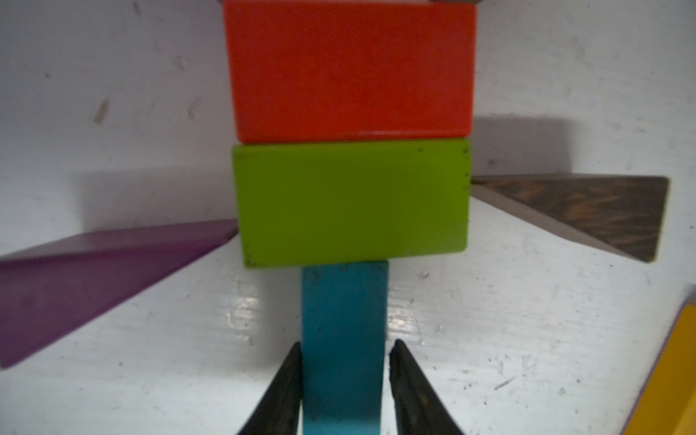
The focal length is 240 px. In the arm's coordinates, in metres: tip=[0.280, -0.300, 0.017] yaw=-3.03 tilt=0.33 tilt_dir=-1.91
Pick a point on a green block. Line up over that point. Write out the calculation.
Green block: at (337, 201)
Going straight down, the gripper lands at: (346, 350)
Offset right in the picture: about -0.006 m
Offset up in the picture: about 0.058 m
Picture right, in the arm's axes = (cos(yaw), sin(yaw)) = (cos(-3.03), sin(-3.03)) = (-0.994, -0.111)
Picture up, in the arm's axes = (-sin(yaw), cos(yaw)) = (0.111, -0.994)
Move = offset right * picture right + offset up * picture up = -0.006 * (-0.994, -0.111) + 0.058 * (0.111, -0.994) = (0.012, -0.057) m
Target = tip + move = (0.280, -0.300) + (0.012, -0.057) = (0.292, -0.357) m
Length of the move = sqrt(0.012^2 + (-0.057)^2) = 0.058 m
Lined up to begin with (within 0.02 m)? 0.058 >= 0.02, so no
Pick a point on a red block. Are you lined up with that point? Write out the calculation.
Red block: at (344, 71)
Going straight down, the gripper lands at: (346, 350)
Offset right in the picture: about -0.003 m
Offset up in the picture: about 0.087 m
Picture right, in the arm's axes = (cos(yaw), sin(yaw)) = (cos(-3.03), sin(-3.03)) = (-0.994, -0.111)
Picture up, in the arm's axes = (-sin(yaw), cos(yaw)) = (0.111, -0.994)
Move = offset right * picture right + offset up * picture up = -0.003 * (-0.994, -0.111) + 0.087 * (0.111, -0.994) = (0.013, -0.086) m
Target = tip + move = (0.280, -0.300) + (0.013, -0.086) = (0.293, -0.386) m
Length of the move = sqrt(0.013^2 + (-0.086)^2) = 0.087 m
Lined up (within 0.02 m)? 0.087 >= 0.02, so no
